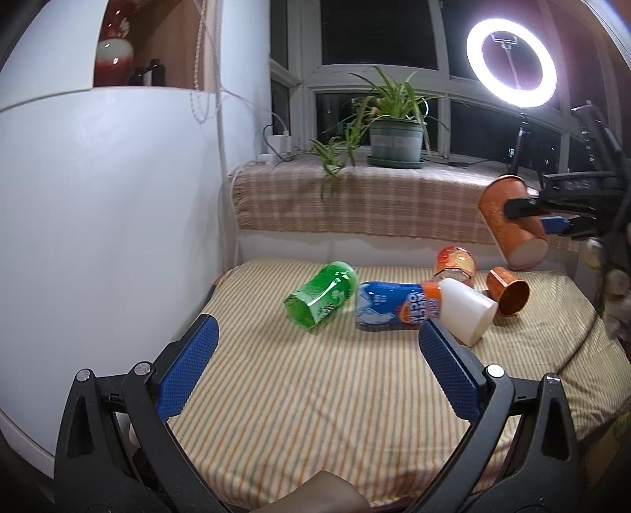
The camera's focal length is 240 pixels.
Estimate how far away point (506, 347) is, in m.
0.26
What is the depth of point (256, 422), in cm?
21.1
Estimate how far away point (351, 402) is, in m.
0.23
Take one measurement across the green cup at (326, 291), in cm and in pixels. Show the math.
Actual size ≈ 12.7 cm
Edge pixels: (291, 321), (354, 270)
Size in the image = √((354 − 291)² + (321 − 270)²) = 81 px
